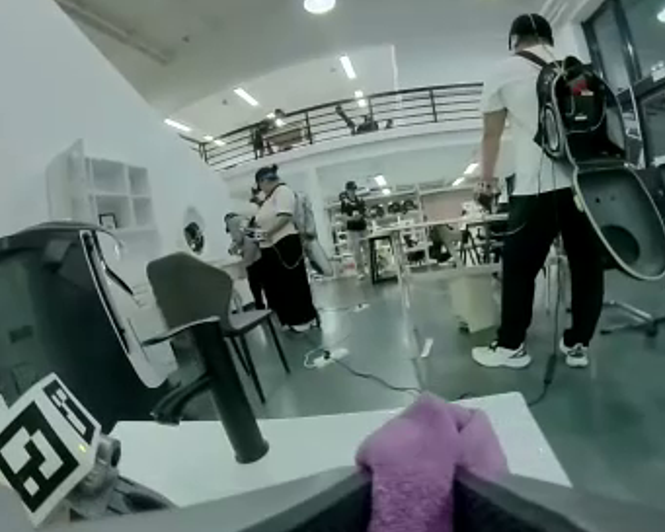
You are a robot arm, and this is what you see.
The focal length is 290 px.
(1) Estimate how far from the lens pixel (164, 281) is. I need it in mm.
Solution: around 1278mm
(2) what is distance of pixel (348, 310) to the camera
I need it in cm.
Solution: around 278.4cm
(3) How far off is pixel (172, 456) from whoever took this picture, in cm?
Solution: around 35.4cm
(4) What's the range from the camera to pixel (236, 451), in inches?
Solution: around 12.5in
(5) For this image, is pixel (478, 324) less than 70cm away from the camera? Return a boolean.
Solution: false
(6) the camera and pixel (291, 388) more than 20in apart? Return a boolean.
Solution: true
